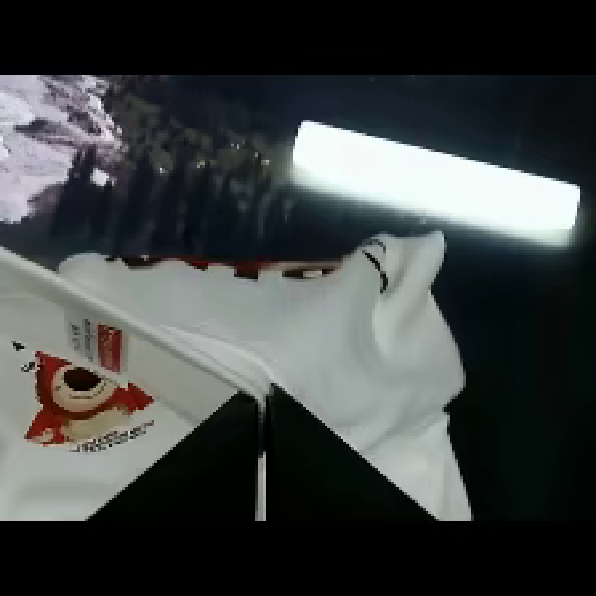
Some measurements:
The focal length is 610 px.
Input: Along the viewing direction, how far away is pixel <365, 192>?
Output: 45.0 cm
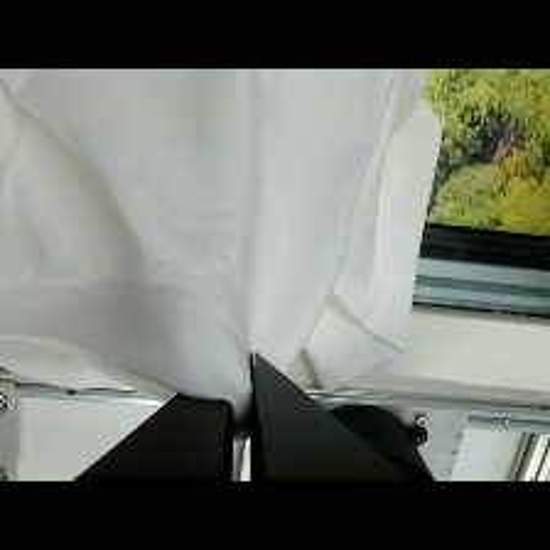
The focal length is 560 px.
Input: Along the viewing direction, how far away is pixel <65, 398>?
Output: 47.5 cm
